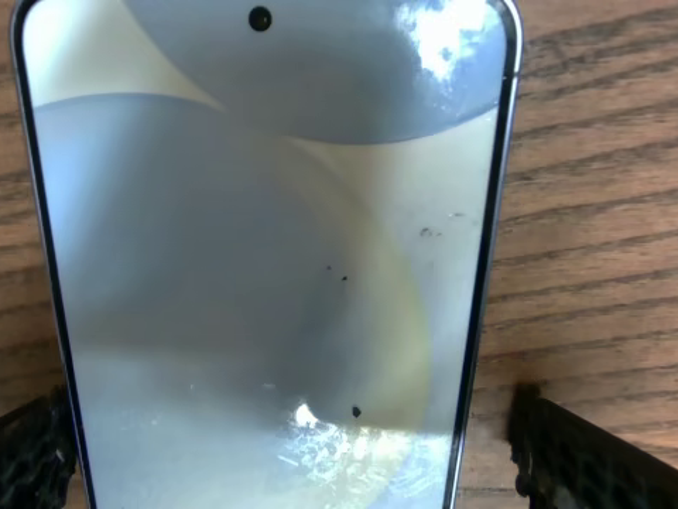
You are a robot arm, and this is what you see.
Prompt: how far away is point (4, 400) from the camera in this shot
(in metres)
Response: 0.091 m.

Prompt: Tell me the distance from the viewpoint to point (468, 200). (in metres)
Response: 0.082 m.

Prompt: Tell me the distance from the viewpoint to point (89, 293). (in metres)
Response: 0.081 m.

